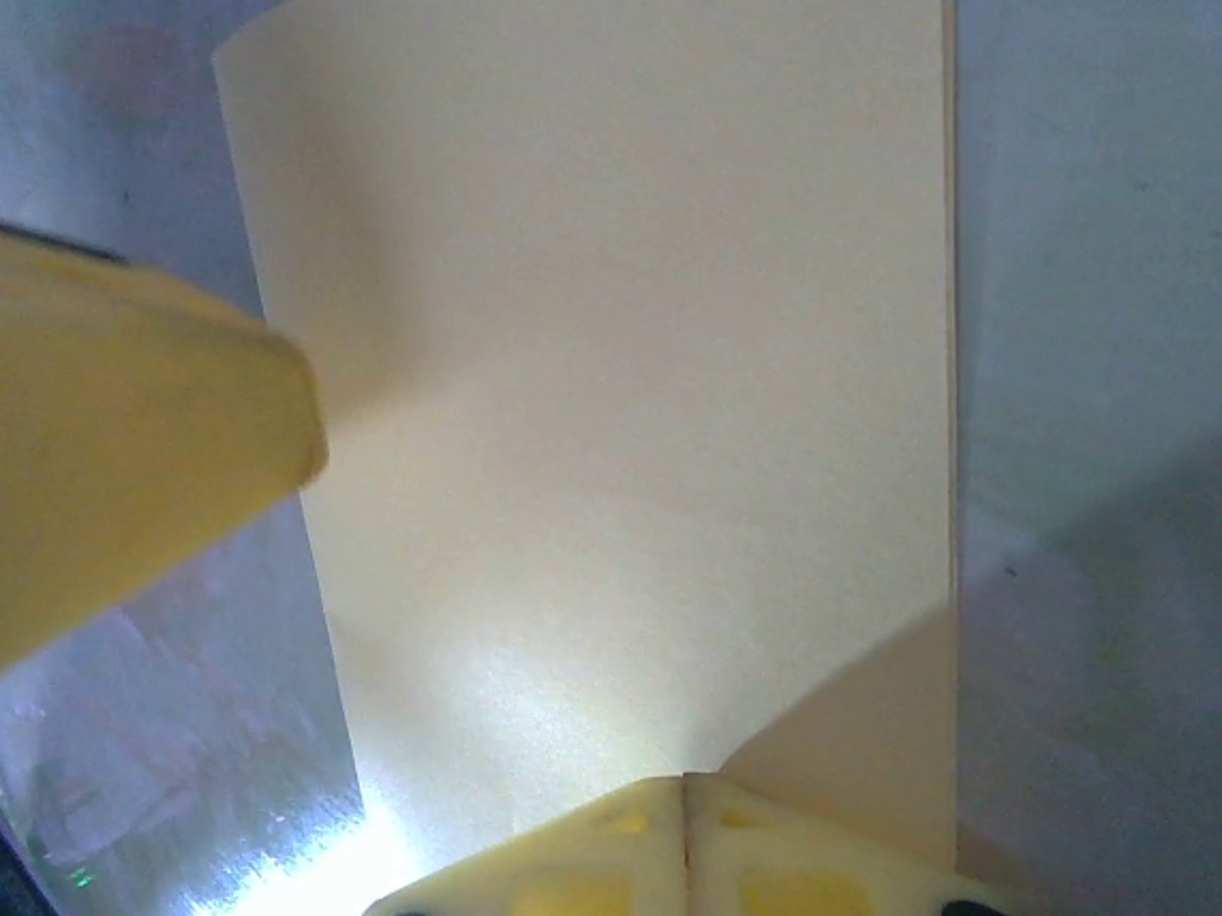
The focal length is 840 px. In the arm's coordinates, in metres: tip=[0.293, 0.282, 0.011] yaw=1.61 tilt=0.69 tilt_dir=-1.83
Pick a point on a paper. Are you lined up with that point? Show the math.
Paper: pixel (602, 238)
Where the gripper would land if it went straight down: (699, 807)
Error right in the picture ~ -0.009 m
Error up in the picture ~ 0.062 m
Picture right, in the arm's axes = (cos(yaw), sin(yaw)) = (cos(1.61), sin(1.61)) = (-0.039, 0.999)
Picture up, in the arm's axes = (-sin(yaw), cos(yaw)) = (-0.999, -0.039)
Move = error right * picture right + error up * picture up = -0.009 * (-0.039, 0.999) + 0.062 * (-0.999, -0.039) = (-0.062, -0.011) m
Target = tip + move = (0.293, 0.282) + (-0.062, -0.011) = (0.231, 0.271) m
Distance to move = sqrt((-0.062)**2 + (-0.011)**2) = 0.063 m
Lined up (within 0.02 m)? 0.063 >= 0.02, so no
